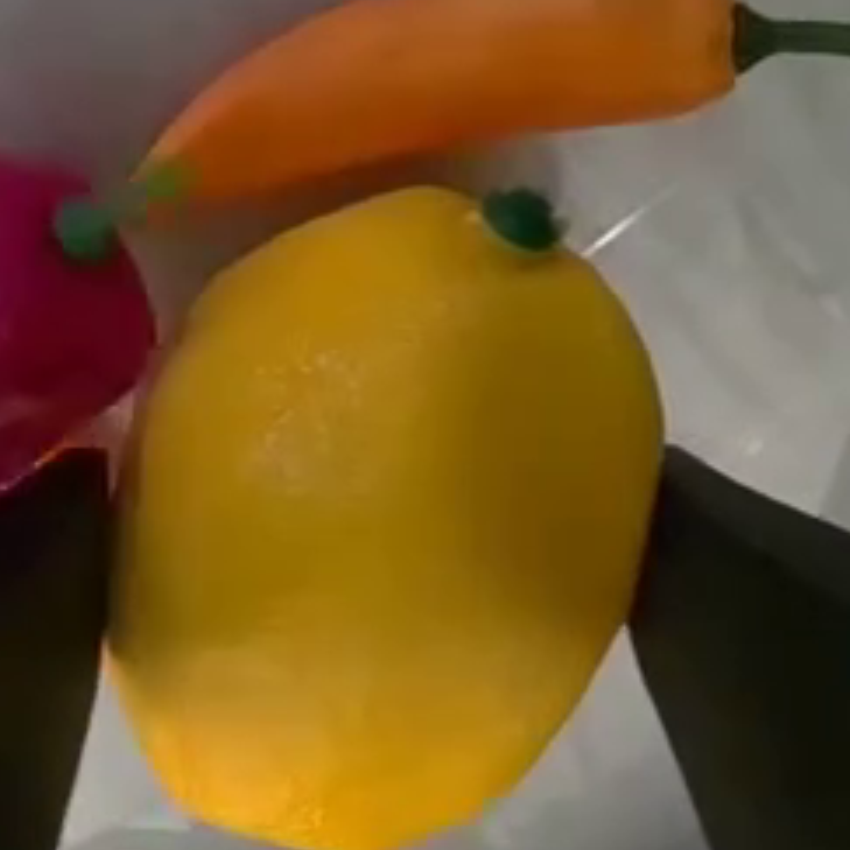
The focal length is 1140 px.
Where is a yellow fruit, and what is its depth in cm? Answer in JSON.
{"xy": [393, 463], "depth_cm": 8.8}
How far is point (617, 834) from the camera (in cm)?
19.1
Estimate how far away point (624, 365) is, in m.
0.10
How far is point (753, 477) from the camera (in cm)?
14.5
